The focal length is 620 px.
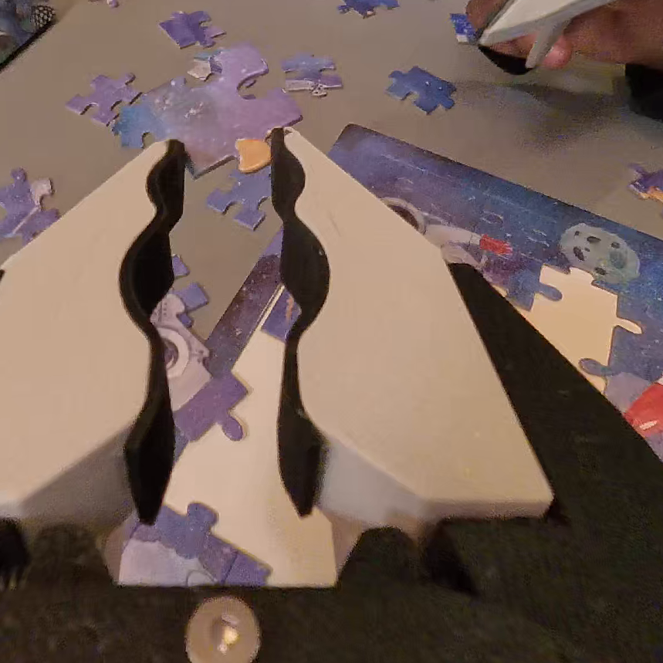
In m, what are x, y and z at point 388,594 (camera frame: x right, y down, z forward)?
(0.004, 0.021, 0.060)

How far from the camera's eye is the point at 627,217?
0.312 meters

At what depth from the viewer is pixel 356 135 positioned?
31.0 cm

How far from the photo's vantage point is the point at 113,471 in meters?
0.069

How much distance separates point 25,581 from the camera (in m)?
0.065

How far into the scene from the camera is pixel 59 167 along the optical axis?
26.8cm

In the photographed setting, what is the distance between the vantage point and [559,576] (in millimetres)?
68

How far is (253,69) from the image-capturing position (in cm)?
32.5

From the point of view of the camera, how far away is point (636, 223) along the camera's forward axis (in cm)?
31.2

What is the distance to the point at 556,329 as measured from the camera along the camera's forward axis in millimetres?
273
